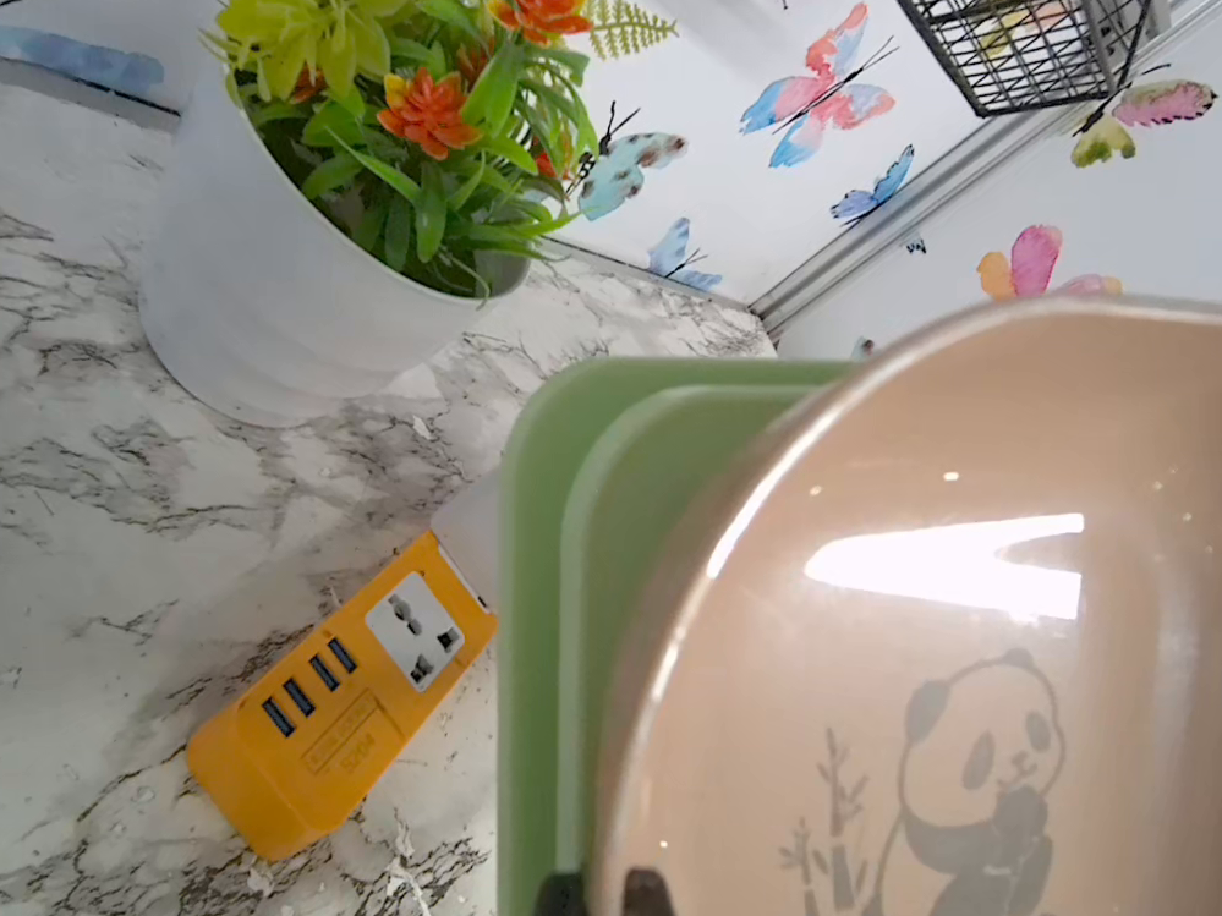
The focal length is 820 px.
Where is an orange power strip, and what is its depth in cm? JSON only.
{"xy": [341, 714], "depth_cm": 27.4}
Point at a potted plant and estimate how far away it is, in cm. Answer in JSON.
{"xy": [376, 110], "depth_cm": 25.1}
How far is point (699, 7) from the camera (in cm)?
50.2
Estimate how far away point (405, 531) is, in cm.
37.2
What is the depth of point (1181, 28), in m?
0.692
